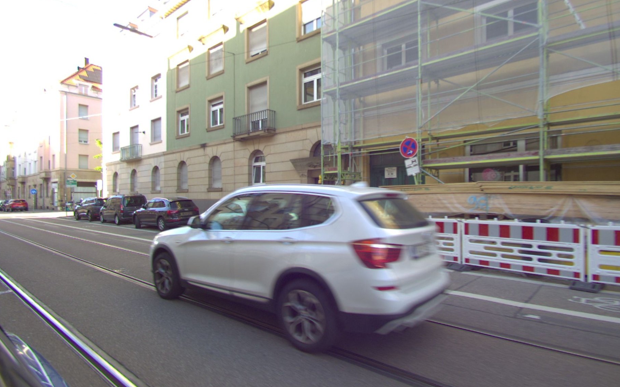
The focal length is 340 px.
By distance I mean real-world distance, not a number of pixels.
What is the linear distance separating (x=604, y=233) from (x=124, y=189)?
1240 inches

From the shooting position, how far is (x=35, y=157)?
51.7m

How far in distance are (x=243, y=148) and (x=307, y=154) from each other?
472 cm

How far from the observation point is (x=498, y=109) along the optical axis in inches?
418

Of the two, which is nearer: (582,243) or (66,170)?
(582,243)

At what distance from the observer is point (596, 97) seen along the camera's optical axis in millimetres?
9092

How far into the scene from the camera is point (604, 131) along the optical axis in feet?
29.5

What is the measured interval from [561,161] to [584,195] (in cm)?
284

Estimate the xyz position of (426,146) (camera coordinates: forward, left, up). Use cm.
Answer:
(1018, -350, 137)

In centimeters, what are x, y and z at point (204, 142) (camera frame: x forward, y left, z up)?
(2133, 667, 312)

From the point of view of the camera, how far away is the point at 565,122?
9019 millimetres

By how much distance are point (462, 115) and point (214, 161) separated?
14.6 m

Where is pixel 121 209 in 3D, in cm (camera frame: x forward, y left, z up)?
(2024, 1130, -91)

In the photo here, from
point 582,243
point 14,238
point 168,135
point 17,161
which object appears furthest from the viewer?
point 17,161

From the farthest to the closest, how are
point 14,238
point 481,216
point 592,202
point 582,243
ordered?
1. point 14,238
2. point 592,202
3. point 582,243
4. point 481,216

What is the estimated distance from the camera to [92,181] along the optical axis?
45129mm

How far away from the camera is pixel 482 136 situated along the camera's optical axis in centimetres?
1083

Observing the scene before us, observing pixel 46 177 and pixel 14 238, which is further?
pixel 46 177

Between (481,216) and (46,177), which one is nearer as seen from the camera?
(481,216)

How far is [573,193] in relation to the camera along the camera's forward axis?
6.69 metres

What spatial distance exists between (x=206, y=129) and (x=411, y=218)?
793 inches

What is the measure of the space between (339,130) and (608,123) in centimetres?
837

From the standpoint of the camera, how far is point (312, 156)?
51.5 ft
